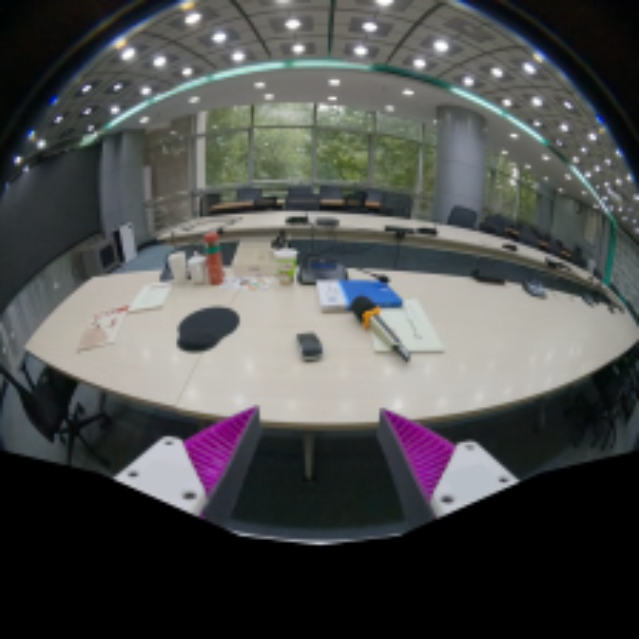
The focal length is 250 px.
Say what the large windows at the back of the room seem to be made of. They seem to be made of glass panes set in thin frames.
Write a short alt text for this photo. A fisheye view from a gripper facing a pale conference table scattered with office items, with leafy trees outside the windows.
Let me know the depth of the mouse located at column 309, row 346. Depth: 0.63 m.
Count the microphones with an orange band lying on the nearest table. Just one.
